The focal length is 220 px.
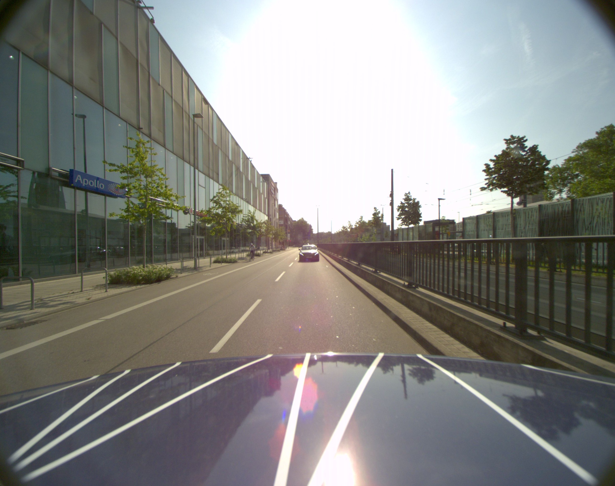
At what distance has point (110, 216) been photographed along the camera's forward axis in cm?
954

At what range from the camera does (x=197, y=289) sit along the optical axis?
8485mm

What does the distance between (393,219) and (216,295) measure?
868 inches

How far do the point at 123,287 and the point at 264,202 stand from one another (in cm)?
4626

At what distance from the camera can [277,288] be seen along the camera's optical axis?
824 cm

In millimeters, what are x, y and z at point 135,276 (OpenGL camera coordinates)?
(-7142, -1271, -8905)

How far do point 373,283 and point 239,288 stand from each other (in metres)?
5.13

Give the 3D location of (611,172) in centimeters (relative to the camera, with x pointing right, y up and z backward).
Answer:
(3917, 939, -2798)

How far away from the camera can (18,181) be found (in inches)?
329

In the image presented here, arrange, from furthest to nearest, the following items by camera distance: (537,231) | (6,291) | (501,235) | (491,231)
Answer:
(491,231) → (501,235) → (537,231) → (6,291)

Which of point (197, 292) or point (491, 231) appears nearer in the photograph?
point (197, 292)

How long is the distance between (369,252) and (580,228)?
8292 mm

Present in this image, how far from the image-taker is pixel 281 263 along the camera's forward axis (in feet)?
60.7

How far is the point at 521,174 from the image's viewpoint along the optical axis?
9122 mm

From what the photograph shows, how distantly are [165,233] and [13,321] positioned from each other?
12.4 meters

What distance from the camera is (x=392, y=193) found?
2480cm

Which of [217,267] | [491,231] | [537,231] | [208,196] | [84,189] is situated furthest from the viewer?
[208,196]

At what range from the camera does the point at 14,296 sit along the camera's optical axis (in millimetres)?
7291

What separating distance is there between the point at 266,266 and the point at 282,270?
9.67ft

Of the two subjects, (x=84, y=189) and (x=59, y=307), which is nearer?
(x=59, y=307)

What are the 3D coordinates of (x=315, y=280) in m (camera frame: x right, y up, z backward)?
(0.33, -1.58, -9.86)

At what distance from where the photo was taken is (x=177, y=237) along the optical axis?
59.6 feet
